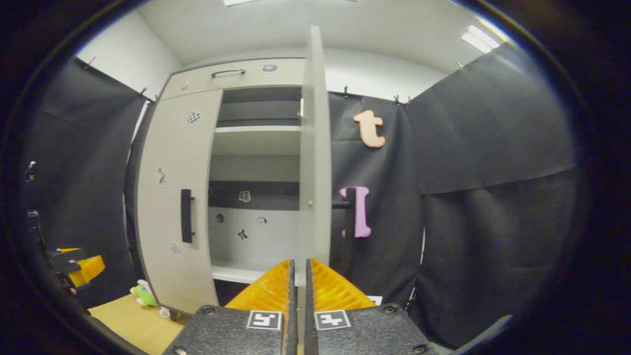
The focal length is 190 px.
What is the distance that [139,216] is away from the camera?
1.142 ft

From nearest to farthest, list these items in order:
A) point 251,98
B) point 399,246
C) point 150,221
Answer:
point 150,221 < point 251,98 < point 399,246

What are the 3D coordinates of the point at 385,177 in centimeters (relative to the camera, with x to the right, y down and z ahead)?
(40.1, -0.4, 101.5)

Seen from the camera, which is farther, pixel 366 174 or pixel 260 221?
pixel 366 174

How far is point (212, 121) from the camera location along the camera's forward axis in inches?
16.78

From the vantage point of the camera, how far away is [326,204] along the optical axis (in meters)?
0.17

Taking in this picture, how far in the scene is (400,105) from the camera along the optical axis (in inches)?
45.32

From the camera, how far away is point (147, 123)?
39.2 cm

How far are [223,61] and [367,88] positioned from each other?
100.1 centimetres

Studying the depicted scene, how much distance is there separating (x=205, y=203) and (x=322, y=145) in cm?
35.9

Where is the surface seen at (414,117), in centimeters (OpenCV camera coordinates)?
(66.8, -45.8, 106.8)

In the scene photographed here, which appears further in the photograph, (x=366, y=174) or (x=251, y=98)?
(x=366, y=174)

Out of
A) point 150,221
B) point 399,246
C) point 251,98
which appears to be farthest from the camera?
point 399,246

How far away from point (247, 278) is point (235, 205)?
1.069 feet

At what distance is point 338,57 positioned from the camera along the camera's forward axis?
1216mm

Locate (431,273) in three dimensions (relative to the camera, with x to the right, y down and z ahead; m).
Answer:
(0.728, 0.636, 0.825)

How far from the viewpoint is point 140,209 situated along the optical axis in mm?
352

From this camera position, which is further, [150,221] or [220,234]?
[220,234]

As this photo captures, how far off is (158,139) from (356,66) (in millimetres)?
1418

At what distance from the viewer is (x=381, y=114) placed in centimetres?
110.5

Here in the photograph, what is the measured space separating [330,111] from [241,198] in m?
0.77

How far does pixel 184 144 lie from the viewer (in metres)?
0.41

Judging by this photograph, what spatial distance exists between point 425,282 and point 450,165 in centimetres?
81.4
